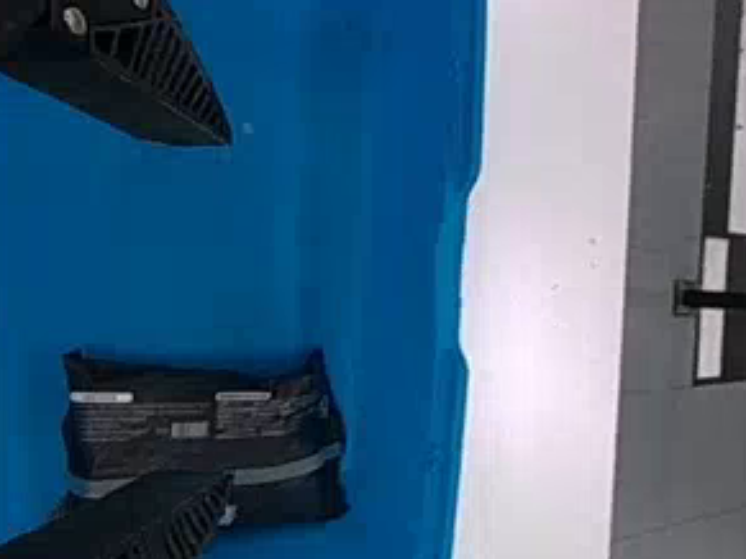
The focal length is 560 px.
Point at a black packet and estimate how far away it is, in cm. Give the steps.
Pixel: (157, 416)
Endpoints: (65, 438), (344, 438)
Size in the image = 344 − 65 = 279 px
Real size ≈ 12.6 cm
Depth = focal length × real size / size in the image = 560 × 12.6 / 279 = 25.3 cm
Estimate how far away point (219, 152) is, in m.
0.269
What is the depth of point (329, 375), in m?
0.301
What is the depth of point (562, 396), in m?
0.384
